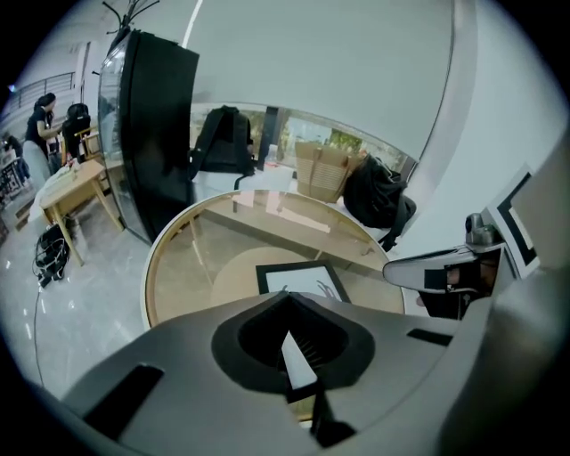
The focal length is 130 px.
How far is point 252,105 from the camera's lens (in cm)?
61.3

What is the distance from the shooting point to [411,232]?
622 millimetres

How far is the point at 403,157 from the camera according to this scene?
0.640 metres

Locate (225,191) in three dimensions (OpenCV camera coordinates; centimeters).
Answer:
(-35.2, -20.9, 72.7)

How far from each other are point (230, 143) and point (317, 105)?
1.672ft

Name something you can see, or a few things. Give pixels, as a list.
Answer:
- black cabinet (158,134)

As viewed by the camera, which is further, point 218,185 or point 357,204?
point 218,185

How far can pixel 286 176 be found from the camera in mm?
681

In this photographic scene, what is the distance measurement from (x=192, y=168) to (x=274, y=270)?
2.274ft

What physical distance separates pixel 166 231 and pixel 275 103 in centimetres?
77.3

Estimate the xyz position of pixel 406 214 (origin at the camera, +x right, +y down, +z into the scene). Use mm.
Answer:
(580, -61, 519)

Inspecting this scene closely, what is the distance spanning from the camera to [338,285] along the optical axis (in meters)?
0.230

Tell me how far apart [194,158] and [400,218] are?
3.443 ft

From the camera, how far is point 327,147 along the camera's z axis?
0.550 meters

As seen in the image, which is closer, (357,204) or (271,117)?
(357,204)

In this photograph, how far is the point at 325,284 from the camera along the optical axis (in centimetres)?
22.7

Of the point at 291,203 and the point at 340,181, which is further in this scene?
the point at 340,181

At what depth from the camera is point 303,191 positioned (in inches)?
27.09
